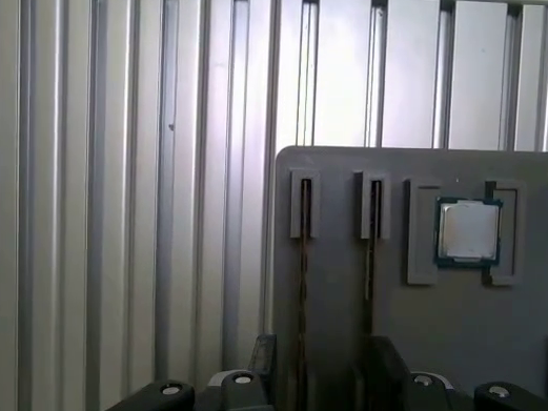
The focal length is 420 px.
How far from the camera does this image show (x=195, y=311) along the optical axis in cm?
24.3

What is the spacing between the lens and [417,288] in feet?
0.759

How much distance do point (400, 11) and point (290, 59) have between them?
2.69 inches

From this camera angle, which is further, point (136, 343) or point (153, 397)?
point (136, 343)

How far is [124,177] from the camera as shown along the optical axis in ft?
0.797

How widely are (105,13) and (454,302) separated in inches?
10.27

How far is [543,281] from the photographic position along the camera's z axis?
9.00 inches

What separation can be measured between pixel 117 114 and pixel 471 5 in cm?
21.2

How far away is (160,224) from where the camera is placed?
0.243 meters

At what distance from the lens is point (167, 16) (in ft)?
0.800

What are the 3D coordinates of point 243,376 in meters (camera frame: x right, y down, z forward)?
(-0.008, 0.048, 0.115)

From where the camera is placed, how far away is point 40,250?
0.245 meters

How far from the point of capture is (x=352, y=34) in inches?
9.35

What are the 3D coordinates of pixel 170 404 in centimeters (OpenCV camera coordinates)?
(-2.4, 4.7, 9.6)

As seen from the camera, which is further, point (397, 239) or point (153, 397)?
point (397, 239)

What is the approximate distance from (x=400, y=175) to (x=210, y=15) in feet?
0.460

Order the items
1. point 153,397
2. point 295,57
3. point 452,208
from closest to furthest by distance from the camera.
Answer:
point 153,397 → point 452,208 → point 295,57

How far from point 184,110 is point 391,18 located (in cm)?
12.9

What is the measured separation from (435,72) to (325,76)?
64 millimetres

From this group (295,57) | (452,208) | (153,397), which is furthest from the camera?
(295,57)

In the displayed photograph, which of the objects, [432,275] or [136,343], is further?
[136,343]

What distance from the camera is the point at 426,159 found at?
0.753 feet

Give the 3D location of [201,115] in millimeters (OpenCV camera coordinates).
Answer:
(-41, -51, 241)
